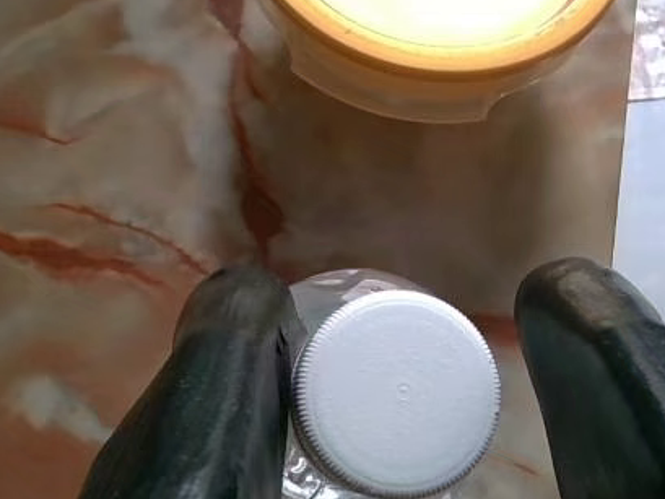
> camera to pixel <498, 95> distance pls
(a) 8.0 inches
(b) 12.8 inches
(a)
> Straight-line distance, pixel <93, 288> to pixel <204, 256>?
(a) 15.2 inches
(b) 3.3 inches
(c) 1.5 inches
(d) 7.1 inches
(c)
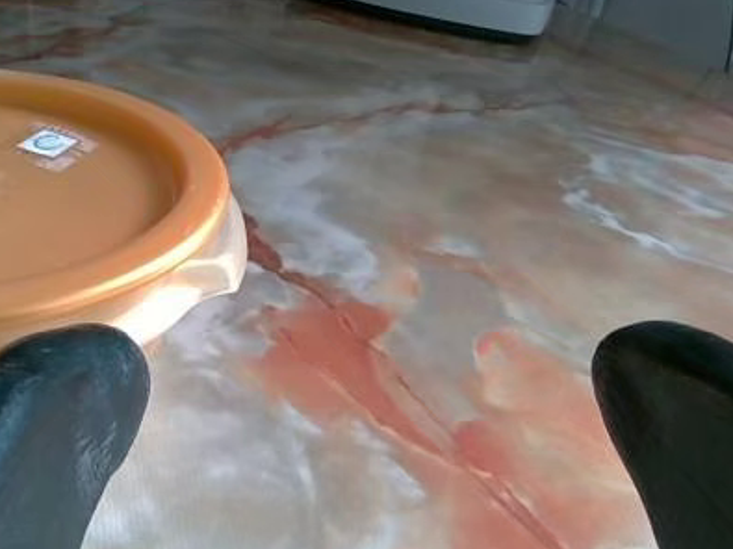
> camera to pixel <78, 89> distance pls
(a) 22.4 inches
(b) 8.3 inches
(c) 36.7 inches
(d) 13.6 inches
(b)
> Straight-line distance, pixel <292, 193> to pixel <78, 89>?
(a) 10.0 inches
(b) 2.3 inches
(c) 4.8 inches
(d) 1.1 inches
(c)
